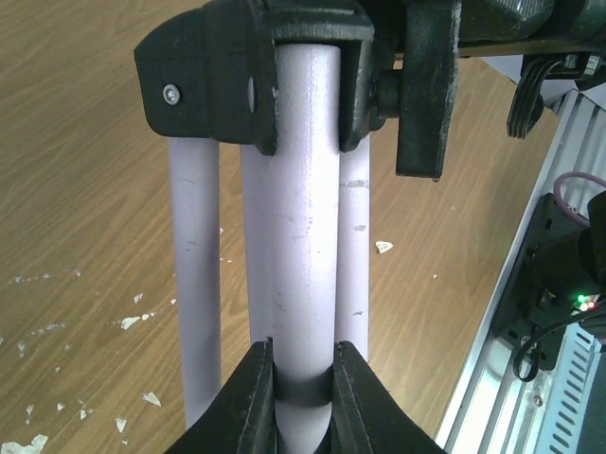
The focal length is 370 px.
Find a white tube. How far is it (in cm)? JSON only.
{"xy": [194, 156], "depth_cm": 8.8}
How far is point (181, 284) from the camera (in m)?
0.10
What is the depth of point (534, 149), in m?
0.47
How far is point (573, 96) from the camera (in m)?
0.53
